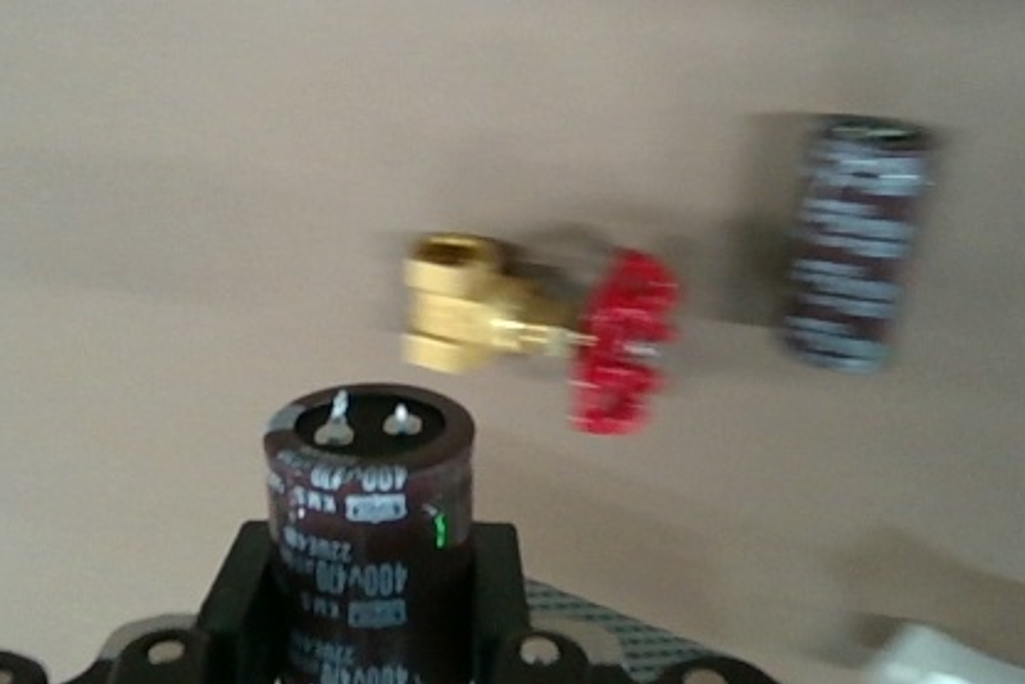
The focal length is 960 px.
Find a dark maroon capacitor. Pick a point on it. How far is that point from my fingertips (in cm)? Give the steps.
Where the fingertips would meet: pixel (375, 609), depth ~ 16.4 cm
Dark maroon capacitor: pixel (369, 460), depth ~ 12.6 cm
Ahead = object depth - fingertip depth = 12.6 - 16.4 = -3.8 cm
Right of the fingertips ~ 0.2 cm
Down from the fingertips ~ -3.4 cm
Straight-line distance = sqrt(ahead**2 + right**2 + down**2) = sqrt((-3.8)**2 + 0.2**2 + (-3.4)**2) = 5.1 cm
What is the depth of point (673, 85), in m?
0.26
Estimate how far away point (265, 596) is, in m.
0.14
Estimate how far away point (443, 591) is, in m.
0.13
